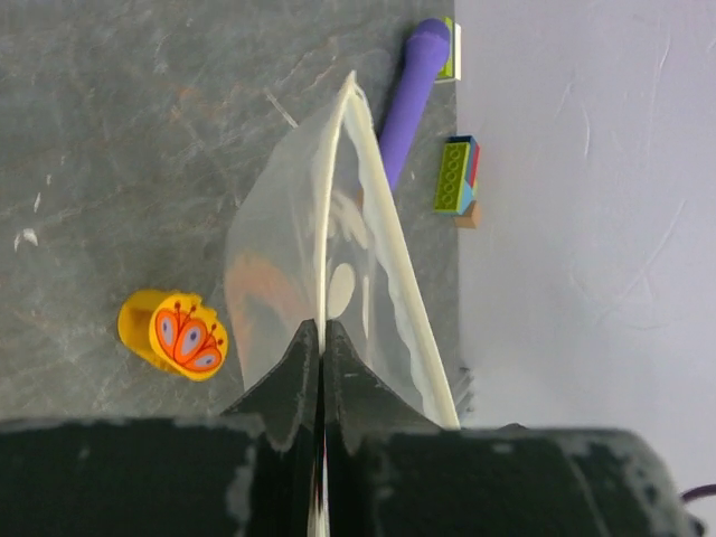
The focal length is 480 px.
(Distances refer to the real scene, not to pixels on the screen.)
Q: If I drew a straight line from the point at (69,216) to the point at (46,133), how long would it be?
A: 0.043 m
Q: What's the range from the camera to the point at (69,216)?
A: 0.245 m
Q: What distance separates the point at (426,114) from the point at (561,59)?
A: 0.202 m
Q: What distance separates the point at (426,114) from the camera?
A: 0.607 m
